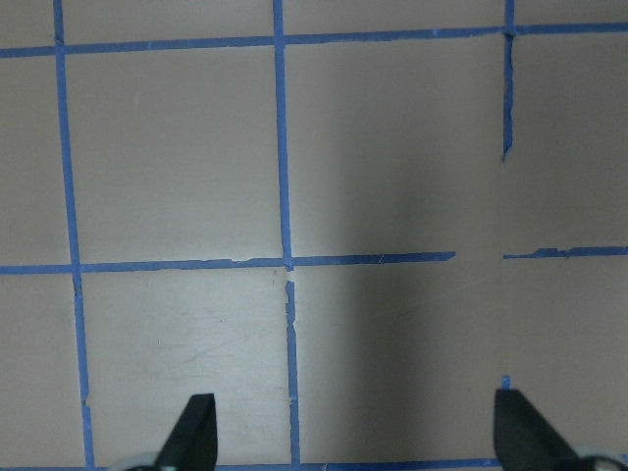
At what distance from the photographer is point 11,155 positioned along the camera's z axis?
506 mm

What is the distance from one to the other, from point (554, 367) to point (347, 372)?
0.233m

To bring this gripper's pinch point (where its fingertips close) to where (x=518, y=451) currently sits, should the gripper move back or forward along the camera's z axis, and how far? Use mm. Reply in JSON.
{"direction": "back", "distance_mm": 33}

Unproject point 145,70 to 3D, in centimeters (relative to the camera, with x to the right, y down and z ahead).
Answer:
(-18.6, -18.2, 49.6)

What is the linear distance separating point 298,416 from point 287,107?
34.9 centimetres

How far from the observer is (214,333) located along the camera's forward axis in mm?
518

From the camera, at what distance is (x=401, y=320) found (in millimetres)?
512

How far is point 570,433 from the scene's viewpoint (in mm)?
518

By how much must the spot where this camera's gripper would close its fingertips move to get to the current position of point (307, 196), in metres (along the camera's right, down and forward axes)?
(-0.022, -0.102, 0.343)

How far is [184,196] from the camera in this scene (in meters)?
0.506

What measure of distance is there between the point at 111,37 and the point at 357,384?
470mm

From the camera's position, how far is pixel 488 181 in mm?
498

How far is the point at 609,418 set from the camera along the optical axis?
1.693 ft

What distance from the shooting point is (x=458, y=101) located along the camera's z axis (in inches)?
19.36

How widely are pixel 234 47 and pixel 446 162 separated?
10.33 inches

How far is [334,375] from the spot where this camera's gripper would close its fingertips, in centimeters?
37.2

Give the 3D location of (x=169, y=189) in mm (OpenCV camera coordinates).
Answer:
(-164, -53, 506)

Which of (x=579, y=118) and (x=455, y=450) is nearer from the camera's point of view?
(x=579, y=118)

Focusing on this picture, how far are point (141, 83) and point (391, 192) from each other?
29.8 centimetres

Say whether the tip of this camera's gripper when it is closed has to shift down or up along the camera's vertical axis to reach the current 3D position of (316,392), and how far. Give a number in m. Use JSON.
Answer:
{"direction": "down", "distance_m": 0.121}

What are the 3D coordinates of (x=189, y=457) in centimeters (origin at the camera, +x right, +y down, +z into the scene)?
(-3.3, 5.7, 11.7)

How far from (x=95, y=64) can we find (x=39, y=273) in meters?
0.242

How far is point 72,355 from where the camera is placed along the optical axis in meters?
0.523
